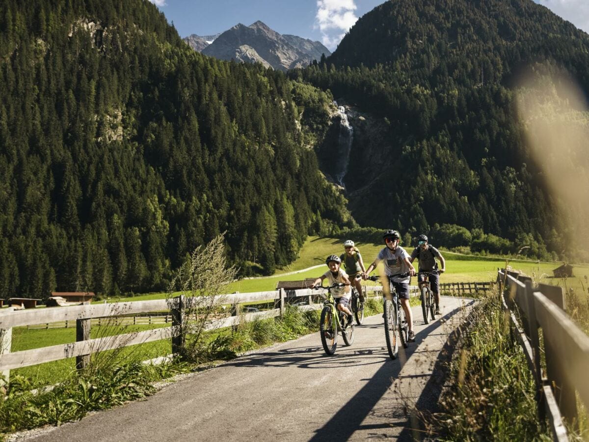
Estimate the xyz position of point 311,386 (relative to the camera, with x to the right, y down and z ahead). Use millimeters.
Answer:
(244, 2314, 6152)

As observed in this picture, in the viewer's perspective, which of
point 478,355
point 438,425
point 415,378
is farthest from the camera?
point 415,378

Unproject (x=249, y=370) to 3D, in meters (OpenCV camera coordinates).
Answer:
(-0.76, 2.54, 7.47)

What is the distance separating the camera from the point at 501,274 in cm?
863

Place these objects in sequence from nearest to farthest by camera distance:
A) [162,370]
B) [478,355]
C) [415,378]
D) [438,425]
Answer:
1. [438,425]
2. [478,355]
3. [415,378]
4. [162,370]

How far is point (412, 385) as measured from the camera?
19.0 feet

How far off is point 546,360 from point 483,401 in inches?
36.7

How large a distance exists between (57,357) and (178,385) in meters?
1.78

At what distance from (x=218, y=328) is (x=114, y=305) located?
2.84 meters

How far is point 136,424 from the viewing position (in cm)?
494

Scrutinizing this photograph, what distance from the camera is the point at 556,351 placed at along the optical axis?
2457 mm

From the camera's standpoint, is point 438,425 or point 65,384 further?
point 65,384

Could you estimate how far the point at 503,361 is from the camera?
479 cm

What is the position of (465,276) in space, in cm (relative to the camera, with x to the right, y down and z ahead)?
(2595, 838, 6662)

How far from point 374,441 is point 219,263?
17.4 ft

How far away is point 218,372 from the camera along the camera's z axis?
7.39m

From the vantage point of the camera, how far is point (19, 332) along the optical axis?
5.57 meters

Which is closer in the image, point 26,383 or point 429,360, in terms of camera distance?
point 26,383

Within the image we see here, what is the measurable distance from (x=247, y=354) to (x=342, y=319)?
2.12 m

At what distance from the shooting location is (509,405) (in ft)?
12.1

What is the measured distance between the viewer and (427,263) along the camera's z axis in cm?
1242

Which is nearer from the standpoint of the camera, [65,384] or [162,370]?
[65,384]

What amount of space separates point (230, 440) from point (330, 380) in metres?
2.41
